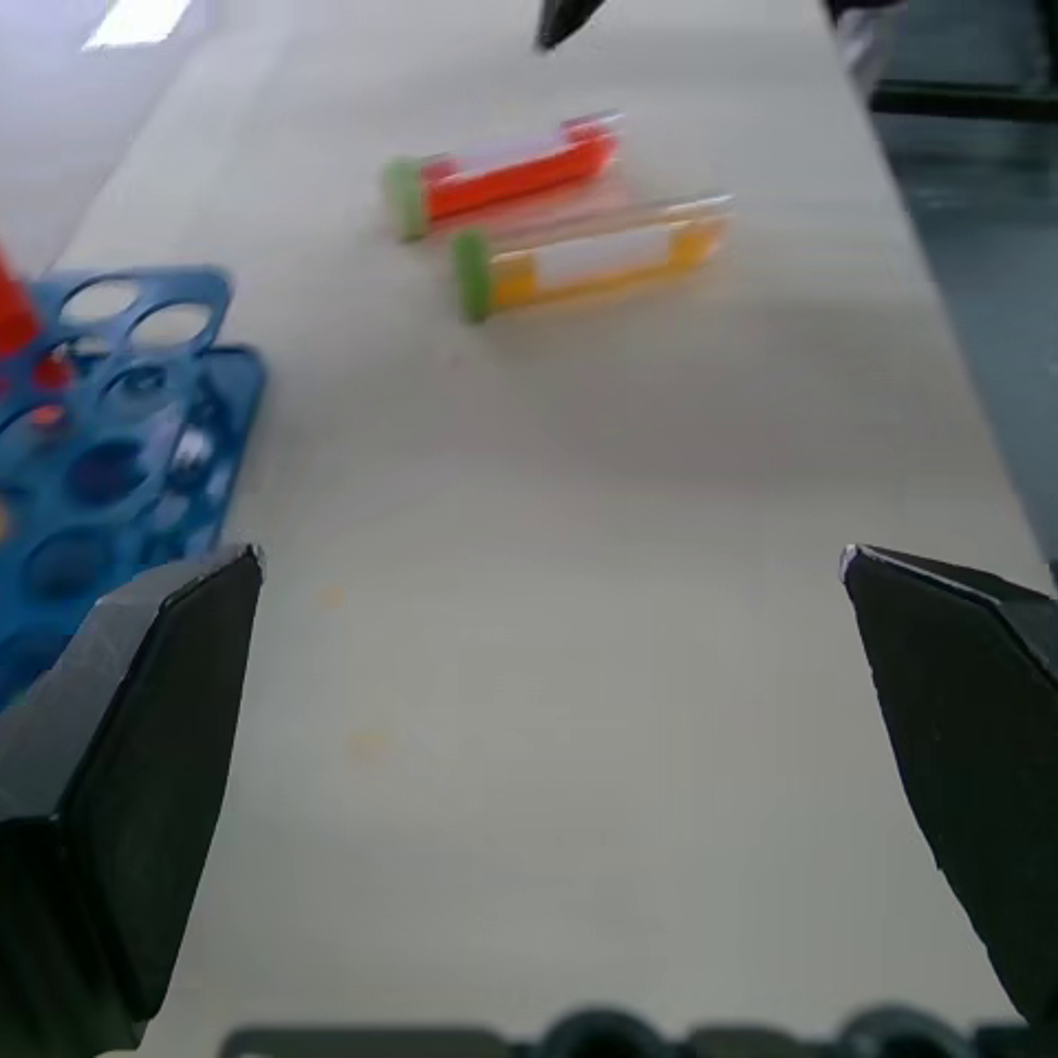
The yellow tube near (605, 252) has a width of 3.0 centimeters.
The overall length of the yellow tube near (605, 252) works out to 10.9 centimeters.
